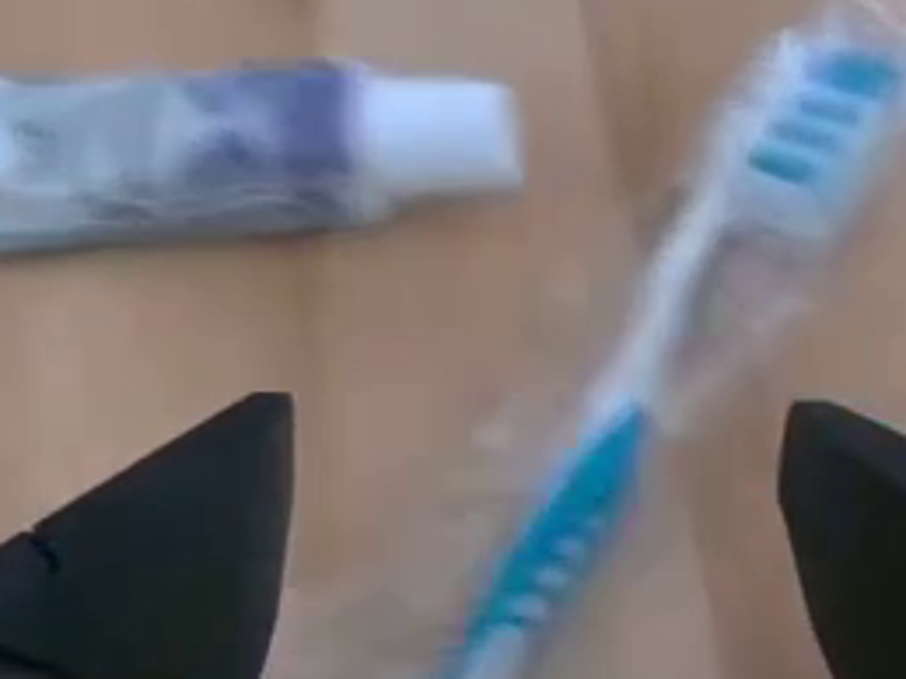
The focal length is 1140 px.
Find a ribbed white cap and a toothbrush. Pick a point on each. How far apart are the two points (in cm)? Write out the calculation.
Ribbed white cap: at (439, 120), depth: about 16.1 cm
Toothbrush: at (820, 113), depth: about 16.0 cm
Difference across the image: about 5.4 cm
Depth difference = 16.1 - 16.0 = 0.1 cm
Straight-line distance = sqrt(difference across the image^2 + depth difference^2) = sqrt(5.4^2 + 0.1^2) = 5.4 cm
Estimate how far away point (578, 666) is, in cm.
13.8
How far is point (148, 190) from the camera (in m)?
0.167
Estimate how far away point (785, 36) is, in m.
0.184
